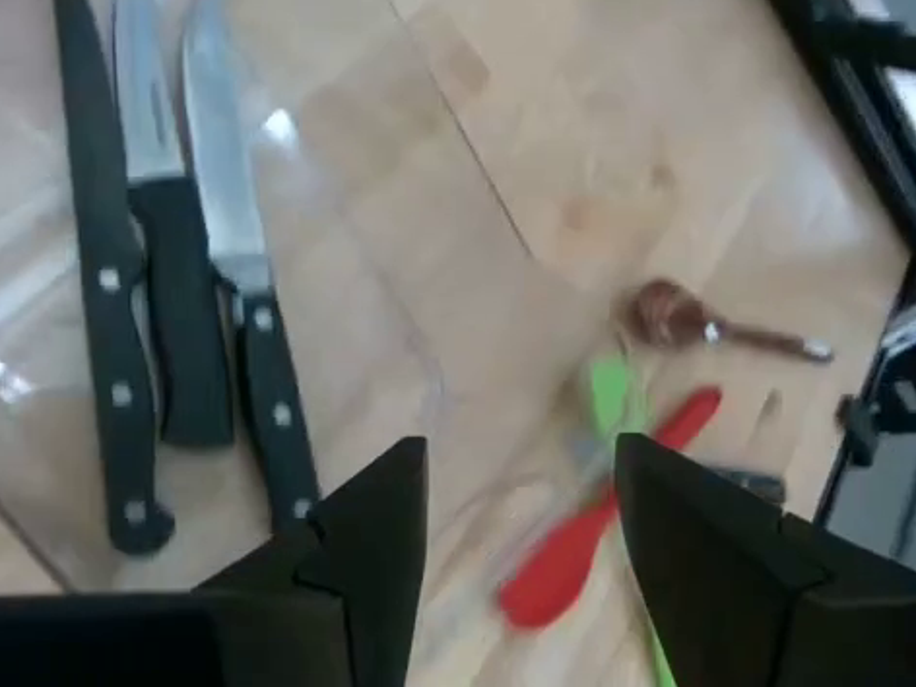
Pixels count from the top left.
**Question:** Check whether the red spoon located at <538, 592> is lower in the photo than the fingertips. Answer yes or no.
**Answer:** Yes.

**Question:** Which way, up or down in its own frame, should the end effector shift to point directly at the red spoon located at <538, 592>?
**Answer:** Move down.

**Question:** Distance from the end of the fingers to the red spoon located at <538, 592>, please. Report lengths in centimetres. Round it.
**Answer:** 20 cm away.

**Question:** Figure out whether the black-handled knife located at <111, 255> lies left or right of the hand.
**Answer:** That's left.

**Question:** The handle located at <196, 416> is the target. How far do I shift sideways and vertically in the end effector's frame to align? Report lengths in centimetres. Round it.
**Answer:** It's 10 cm left and 4 cm down in the gripper's frame.

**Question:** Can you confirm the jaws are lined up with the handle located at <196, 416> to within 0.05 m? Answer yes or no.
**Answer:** No.

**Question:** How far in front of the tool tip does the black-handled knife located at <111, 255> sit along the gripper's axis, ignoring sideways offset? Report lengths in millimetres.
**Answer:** Approximately 108 mm.

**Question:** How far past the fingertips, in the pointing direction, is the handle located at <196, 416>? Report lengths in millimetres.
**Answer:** About 95 mm.

